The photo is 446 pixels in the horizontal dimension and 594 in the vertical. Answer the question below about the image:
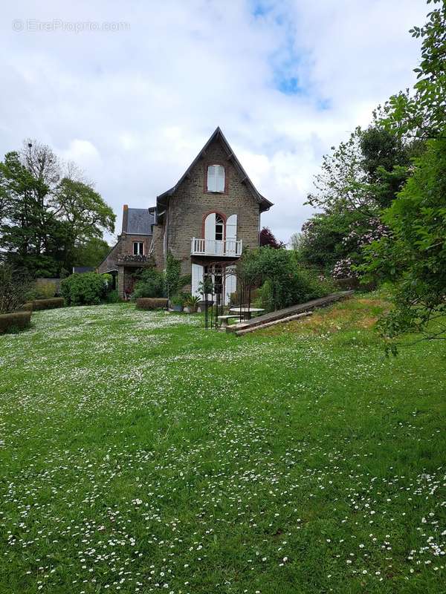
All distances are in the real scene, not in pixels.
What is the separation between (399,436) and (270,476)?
5.27 feet

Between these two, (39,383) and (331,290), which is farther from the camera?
(331,290)

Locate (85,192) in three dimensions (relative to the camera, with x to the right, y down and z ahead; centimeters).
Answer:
(-1662, -1265, 4391)

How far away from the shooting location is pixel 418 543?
8.12 feet

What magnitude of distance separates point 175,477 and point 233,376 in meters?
3.19

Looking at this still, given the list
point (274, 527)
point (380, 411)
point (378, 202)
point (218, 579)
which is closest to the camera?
point (218, 579)

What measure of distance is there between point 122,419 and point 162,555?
9.01ft

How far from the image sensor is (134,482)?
3.62 m

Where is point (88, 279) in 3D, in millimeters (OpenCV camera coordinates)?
(-10286, -1339, 27781)

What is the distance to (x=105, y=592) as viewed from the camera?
235cm

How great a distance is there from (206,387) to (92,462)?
2.50 meters

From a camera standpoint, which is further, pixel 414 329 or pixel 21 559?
pixel 414 329

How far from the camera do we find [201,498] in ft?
10.8

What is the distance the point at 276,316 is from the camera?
40.3 feet

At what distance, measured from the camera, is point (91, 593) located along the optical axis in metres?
2.35

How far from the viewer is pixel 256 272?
1369cm

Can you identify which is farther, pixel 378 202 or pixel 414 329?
pixel 378 202

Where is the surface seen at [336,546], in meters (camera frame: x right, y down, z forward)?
(0.80, 1.77, 2.57)

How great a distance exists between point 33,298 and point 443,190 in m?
28.0

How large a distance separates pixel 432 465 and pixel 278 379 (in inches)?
123

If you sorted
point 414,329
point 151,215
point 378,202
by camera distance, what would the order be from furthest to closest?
point 151,215
point 378,202
point 414,329

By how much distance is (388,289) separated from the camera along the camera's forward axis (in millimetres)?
3568

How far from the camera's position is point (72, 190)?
42875 mm
